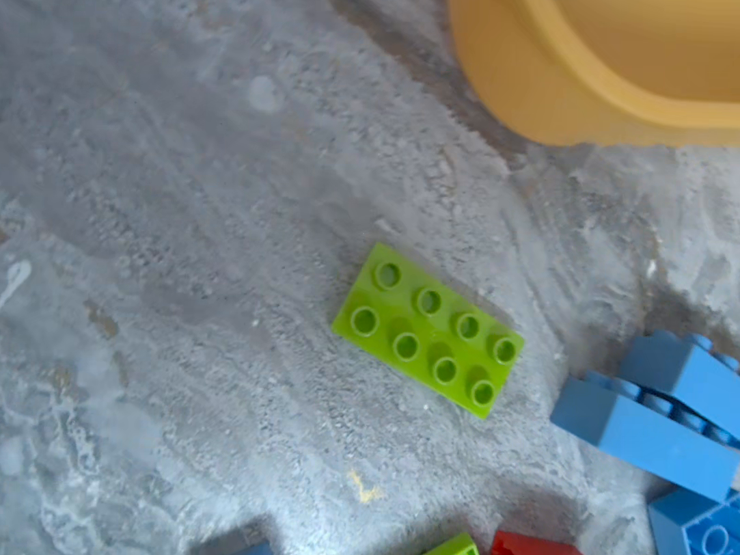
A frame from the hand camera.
### Poking the on-edge blue brick at (703, 537) so it drifts toward the lime green brick at (402, 315): right or left side, as the camera sees it?
right

### With the origin at the lime green brick at (402, 315) and x increasing to the right in the image, is the on-edge blue brick at (703, 537)'s x coordinate negative or positive?
positive

### Which half of the photo, right or left, would you crop off to get rid of the part of the yellow tub at (730, 27)?
right

